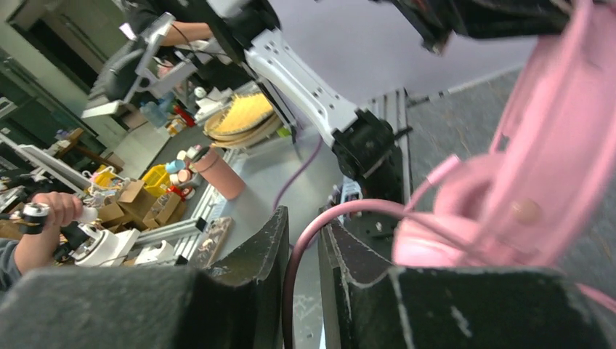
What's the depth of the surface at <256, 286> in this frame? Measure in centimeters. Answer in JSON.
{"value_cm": 5.7}

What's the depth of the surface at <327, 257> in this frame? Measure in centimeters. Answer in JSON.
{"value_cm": 9.0}

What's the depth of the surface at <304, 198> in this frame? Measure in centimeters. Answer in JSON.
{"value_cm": 64.8}

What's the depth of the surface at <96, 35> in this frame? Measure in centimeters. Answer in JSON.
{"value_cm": 462.6}

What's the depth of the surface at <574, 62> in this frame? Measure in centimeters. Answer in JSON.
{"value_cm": 15.0}

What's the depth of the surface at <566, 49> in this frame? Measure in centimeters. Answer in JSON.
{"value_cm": 15.3}

